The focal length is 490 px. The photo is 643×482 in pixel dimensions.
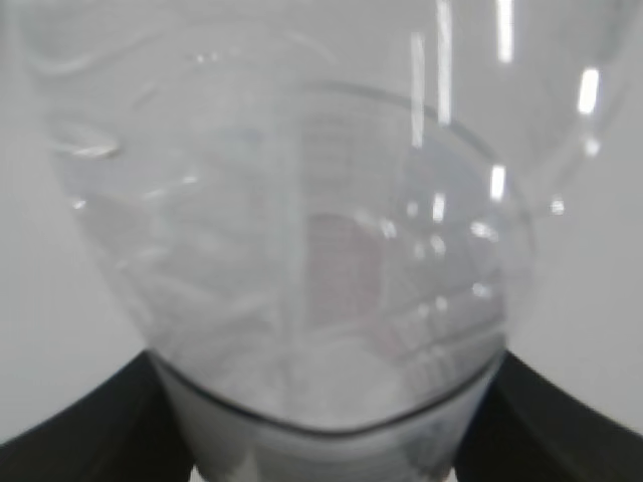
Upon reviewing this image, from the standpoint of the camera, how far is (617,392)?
0.246 m

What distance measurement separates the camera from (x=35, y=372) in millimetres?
302

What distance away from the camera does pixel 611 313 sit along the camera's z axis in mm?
259

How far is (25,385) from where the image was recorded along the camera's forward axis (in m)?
0.300

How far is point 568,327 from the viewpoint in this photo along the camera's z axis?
26.5cm

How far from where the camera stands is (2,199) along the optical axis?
1.062 ft
